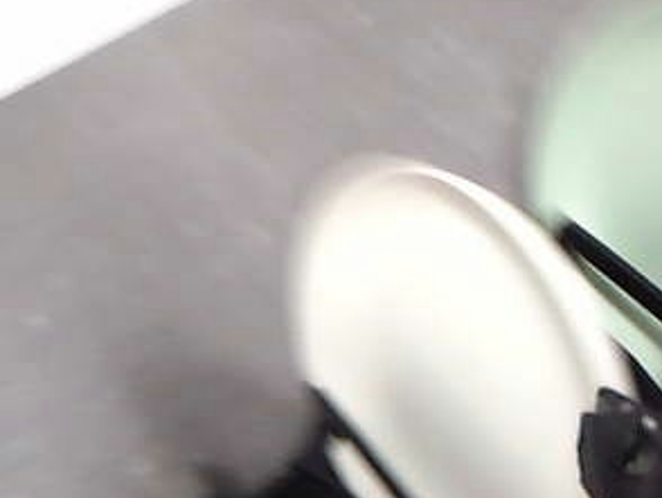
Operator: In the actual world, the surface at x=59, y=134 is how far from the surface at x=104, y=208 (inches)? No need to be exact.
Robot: approx. 4 inches
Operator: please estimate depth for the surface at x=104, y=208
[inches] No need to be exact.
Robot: approx. 28 inches
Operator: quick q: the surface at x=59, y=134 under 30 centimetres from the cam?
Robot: no
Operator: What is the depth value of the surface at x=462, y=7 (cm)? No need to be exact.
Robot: approx. 77 centimetres
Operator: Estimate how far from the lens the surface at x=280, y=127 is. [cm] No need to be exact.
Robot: approx. 73 centimetres
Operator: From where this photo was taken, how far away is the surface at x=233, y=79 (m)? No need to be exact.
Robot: approx. 0.77 metres
